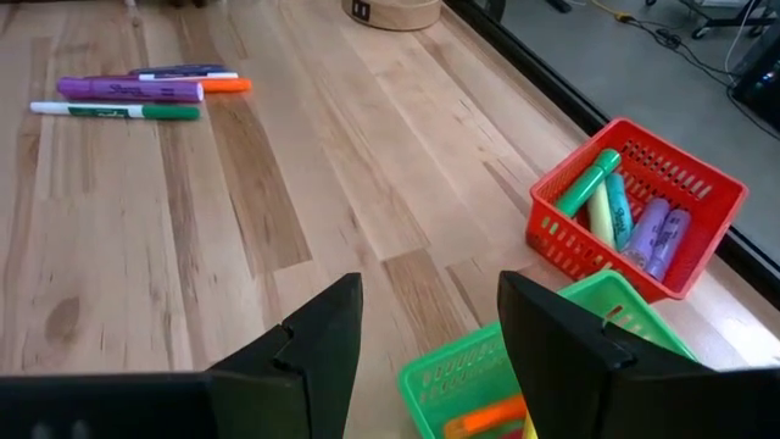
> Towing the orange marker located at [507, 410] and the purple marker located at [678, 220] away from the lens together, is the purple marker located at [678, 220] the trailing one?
No
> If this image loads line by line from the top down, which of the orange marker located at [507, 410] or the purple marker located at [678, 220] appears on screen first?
The purple marker
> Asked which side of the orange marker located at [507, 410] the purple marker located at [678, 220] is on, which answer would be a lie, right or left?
Left
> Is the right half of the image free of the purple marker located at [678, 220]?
No
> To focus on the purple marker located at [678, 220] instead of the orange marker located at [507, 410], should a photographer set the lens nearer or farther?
Farther
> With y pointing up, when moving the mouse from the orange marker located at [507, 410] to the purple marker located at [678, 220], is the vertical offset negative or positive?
Positive
